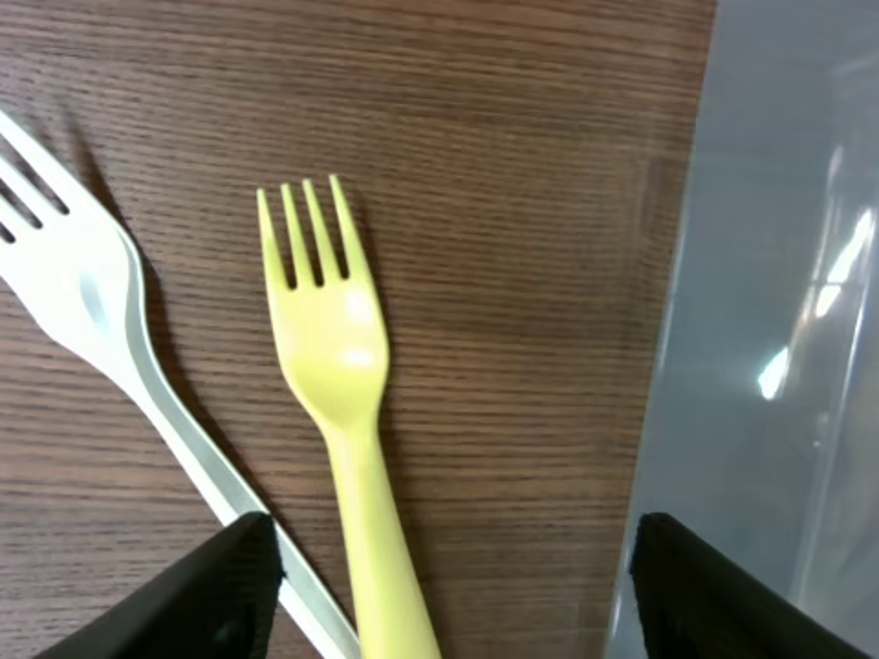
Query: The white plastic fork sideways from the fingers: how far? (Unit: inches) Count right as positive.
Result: -3.4
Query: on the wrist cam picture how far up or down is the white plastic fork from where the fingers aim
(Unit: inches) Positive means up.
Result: 1.1
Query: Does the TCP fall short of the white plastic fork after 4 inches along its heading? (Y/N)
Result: N
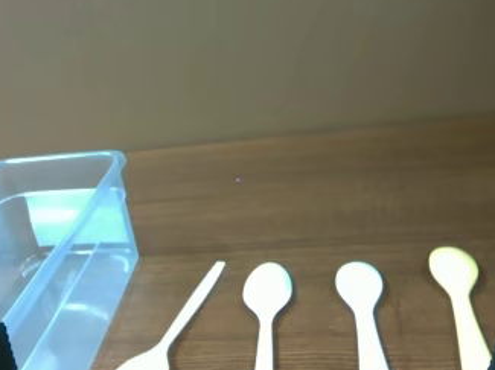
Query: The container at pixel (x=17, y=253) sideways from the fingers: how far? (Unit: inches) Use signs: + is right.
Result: -8.7
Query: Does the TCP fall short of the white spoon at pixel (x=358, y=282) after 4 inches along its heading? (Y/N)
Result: Y
